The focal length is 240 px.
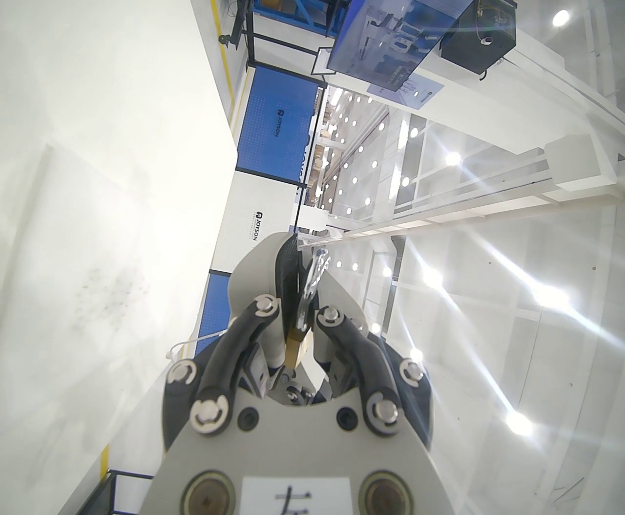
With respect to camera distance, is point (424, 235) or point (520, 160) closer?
point (520, 160)

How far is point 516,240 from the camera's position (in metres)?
5.48

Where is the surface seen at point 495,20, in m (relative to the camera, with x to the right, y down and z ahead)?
(2.034, -2.524, 2.146)

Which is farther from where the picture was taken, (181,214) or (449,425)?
(449,425)

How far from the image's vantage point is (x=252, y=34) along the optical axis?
8.194 ft

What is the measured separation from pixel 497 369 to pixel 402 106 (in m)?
6.07

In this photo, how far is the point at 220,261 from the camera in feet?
11.07

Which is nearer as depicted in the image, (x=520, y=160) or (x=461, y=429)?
(x=520, y=160)

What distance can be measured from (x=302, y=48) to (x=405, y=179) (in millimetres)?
5951

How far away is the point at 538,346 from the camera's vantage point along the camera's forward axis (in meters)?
4.64

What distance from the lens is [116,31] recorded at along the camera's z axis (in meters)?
0.16

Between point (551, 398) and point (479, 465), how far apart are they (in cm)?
231.9

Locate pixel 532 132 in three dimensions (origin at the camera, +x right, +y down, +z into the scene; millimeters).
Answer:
(3551, -1948, 3321)

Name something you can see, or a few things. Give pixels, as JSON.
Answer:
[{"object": "shackle", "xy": [312, 282]}]

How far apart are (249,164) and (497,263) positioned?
639.1 centimetres

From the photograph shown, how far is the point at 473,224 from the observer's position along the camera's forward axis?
6406 millimetres

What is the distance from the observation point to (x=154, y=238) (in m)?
0.32

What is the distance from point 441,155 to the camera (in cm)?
652.3
